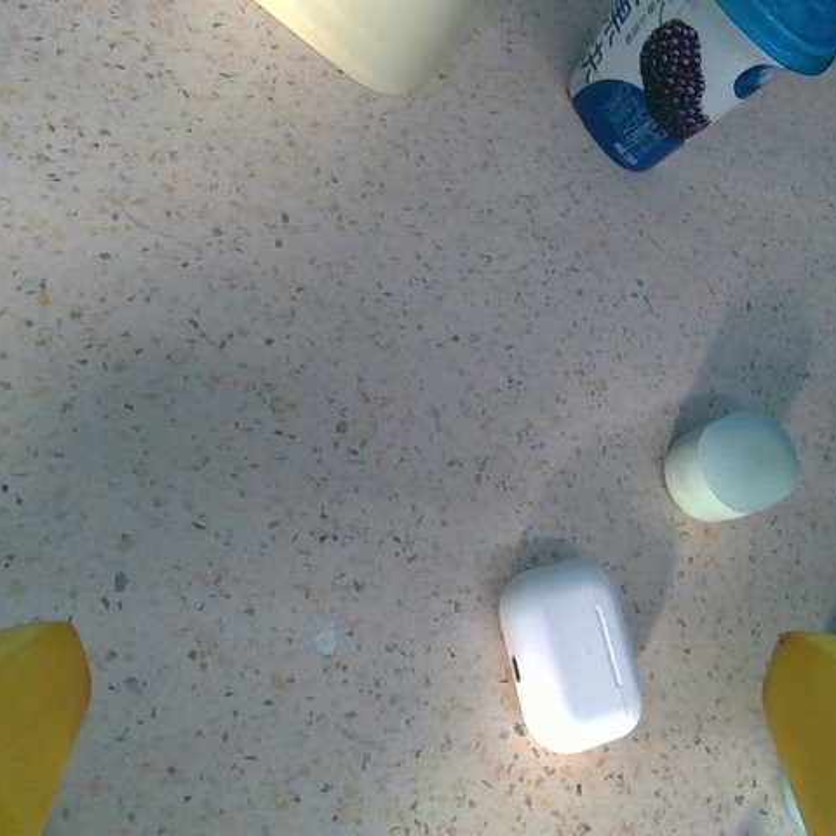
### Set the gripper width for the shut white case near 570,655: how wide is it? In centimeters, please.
4.2 cm

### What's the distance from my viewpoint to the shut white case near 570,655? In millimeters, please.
219 mm

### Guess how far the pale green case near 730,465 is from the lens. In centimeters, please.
27.0 cm

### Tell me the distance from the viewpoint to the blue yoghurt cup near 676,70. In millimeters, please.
293 mm

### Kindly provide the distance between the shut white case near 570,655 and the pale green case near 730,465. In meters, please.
0.108 m

